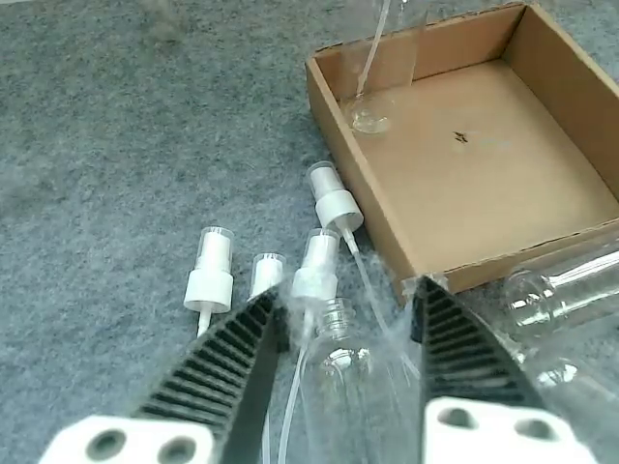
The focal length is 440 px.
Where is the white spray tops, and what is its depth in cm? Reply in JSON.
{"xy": [210, 271], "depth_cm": 21.4}
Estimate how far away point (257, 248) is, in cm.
24.0
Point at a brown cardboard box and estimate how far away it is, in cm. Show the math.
Pixel: (483, 164)
Opposite edges: (350, 190), (607, 74)
Size in the image = sqrt((607 - 350)^2 + (190 - 74)^2) = 282 px
Actual size ≈ 15.8 cm
Depth = focal length * actual size / size in the image = 440 * 15.8 / 282 = 24.7 cm
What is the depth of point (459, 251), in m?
0.236
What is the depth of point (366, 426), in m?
0.196
